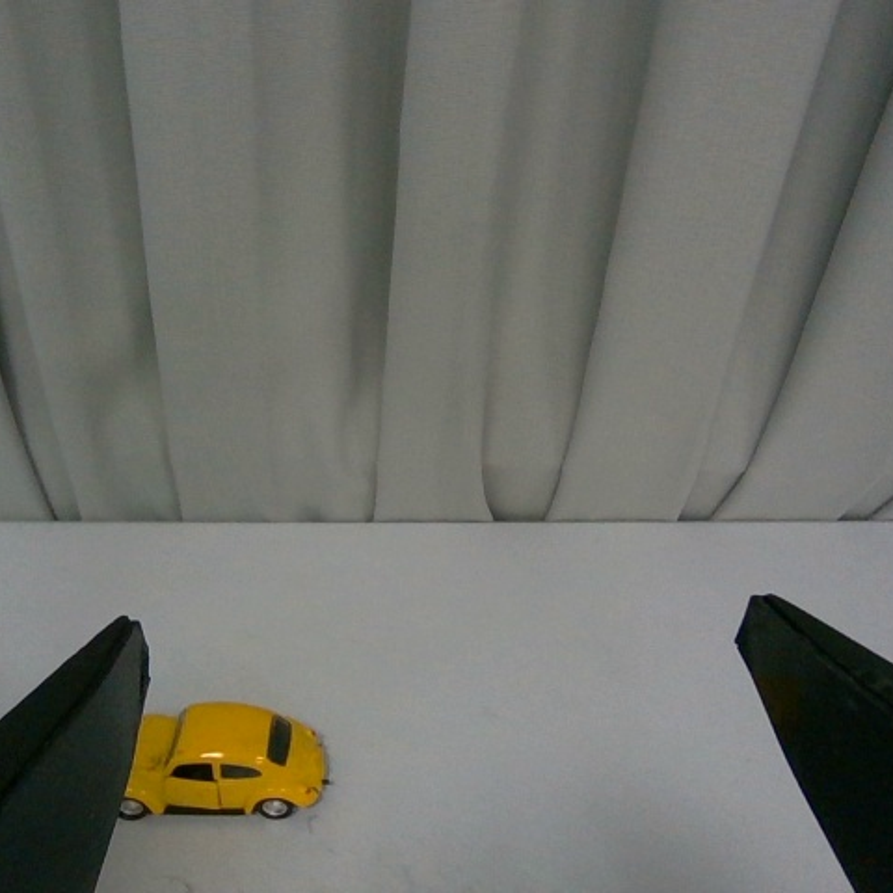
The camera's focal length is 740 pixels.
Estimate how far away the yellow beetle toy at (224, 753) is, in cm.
33.6
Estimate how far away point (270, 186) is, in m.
0.424
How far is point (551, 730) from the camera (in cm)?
41.5
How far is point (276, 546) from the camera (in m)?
0.559
